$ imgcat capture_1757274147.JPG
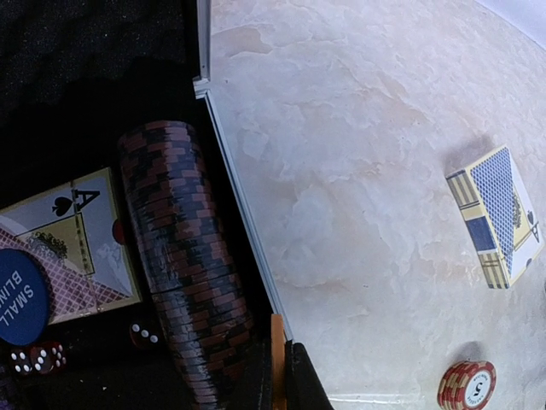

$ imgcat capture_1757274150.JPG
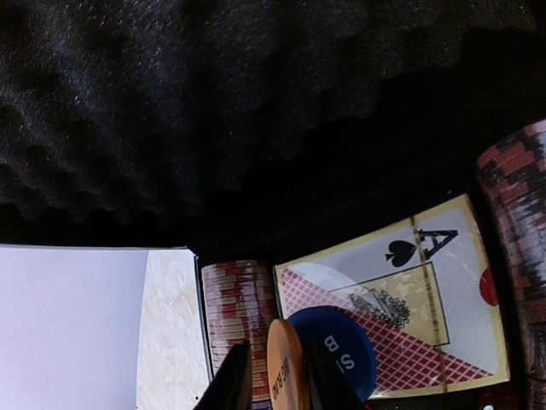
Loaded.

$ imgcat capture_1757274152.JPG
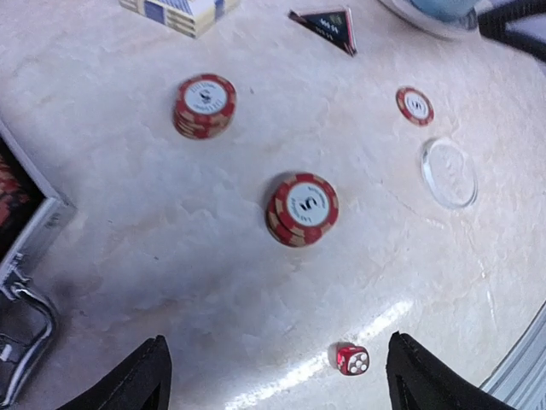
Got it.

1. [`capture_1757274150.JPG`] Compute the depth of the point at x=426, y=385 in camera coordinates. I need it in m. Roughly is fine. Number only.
0.08
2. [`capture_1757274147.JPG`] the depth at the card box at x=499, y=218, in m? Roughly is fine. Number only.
0.17
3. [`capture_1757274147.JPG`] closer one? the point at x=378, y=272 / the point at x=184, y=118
point at x=184, y=118
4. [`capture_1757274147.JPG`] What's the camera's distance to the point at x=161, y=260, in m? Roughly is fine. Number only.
0.11
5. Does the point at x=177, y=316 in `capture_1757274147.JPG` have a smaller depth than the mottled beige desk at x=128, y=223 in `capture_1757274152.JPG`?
yep
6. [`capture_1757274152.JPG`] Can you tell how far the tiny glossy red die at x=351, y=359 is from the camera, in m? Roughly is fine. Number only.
0.16
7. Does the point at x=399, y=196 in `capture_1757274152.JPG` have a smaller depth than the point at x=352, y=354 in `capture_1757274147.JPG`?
nope
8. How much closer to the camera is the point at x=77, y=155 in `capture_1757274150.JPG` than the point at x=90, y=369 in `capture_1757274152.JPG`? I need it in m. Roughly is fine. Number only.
0.06
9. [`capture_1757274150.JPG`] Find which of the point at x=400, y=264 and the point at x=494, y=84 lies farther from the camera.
point at x=400, y=264
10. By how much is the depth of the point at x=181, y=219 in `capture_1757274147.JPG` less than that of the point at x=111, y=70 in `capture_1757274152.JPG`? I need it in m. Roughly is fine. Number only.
0.08
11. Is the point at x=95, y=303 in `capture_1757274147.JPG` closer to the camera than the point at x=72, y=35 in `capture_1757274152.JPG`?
yep
